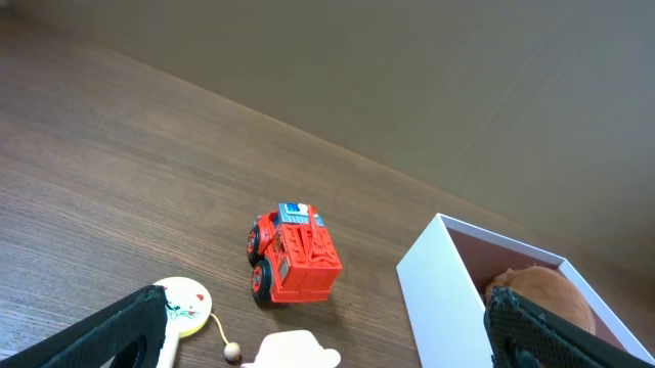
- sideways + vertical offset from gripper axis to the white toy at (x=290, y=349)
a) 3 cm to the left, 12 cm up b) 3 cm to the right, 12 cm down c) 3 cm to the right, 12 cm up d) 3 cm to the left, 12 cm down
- d
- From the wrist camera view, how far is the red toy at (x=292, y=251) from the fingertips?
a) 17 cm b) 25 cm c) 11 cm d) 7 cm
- a
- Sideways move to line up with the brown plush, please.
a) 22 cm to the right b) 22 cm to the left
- a
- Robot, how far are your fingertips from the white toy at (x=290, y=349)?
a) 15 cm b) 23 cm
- a
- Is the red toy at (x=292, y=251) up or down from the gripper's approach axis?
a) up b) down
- b
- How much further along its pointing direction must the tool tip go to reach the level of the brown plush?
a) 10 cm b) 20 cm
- b
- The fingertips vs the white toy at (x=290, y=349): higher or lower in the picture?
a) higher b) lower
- a
